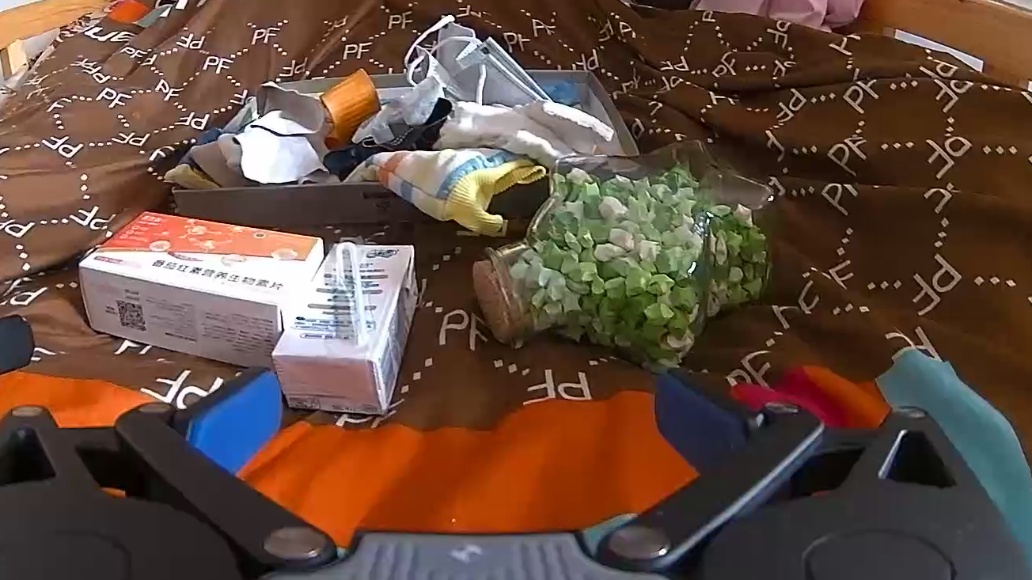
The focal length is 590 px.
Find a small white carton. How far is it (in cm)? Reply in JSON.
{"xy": [350, 339], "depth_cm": 27.7}
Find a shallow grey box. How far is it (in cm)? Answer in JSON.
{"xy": [271, 201], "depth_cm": 40.7}
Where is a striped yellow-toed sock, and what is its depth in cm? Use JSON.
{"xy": [452, 183], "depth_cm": 35.7}
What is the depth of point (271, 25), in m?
0.709
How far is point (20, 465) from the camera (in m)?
0.065
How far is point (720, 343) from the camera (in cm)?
28.3
